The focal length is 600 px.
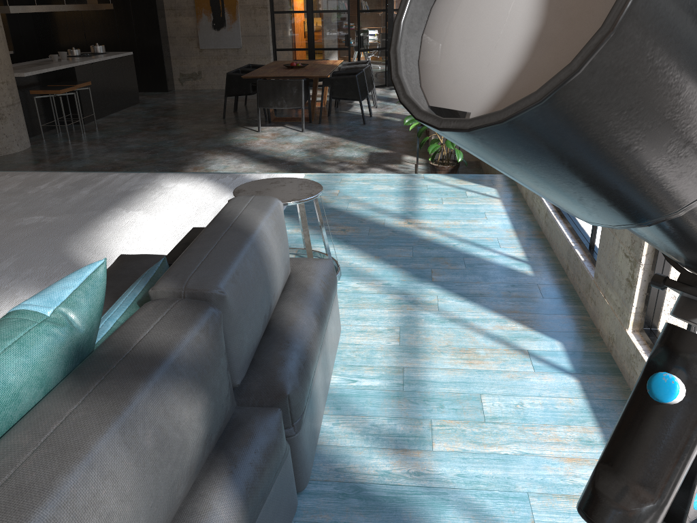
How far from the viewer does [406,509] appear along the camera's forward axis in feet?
5.71

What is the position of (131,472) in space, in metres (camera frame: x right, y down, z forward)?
(-0.38, 0.37, 1.06)

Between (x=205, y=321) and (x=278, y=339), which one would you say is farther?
(x=278, y=339)

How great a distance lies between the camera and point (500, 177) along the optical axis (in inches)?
192

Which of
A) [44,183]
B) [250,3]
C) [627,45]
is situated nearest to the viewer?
[627,45]

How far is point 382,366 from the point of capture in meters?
2.41

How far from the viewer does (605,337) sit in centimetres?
254

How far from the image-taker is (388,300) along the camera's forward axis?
294cm

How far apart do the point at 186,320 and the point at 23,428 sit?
42 cm

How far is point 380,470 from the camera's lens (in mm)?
1882

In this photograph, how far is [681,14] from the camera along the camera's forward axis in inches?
8.4

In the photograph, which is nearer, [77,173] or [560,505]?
[560,505]

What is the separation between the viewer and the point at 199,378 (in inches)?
52.0

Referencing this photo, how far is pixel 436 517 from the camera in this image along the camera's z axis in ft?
5.61

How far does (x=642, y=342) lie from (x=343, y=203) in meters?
2.49

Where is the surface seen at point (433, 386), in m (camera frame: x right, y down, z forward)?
(0.32, 0.47, 2.28)

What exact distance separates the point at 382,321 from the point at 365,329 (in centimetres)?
10

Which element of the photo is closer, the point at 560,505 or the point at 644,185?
the point at 644,185

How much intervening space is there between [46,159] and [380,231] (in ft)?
18.7

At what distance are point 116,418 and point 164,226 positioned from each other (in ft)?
9.91

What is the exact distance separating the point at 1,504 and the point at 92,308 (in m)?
0.47

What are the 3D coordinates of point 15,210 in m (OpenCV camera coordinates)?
(-2.36, -0.36, 4.28)

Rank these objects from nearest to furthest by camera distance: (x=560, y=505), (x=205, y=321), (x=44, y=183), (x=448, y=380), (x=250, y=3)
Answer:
(x=205, y=321) < (x=560, y=505) < (x=448, y=380) < (x=44, y=183) < (x=250, y=3)
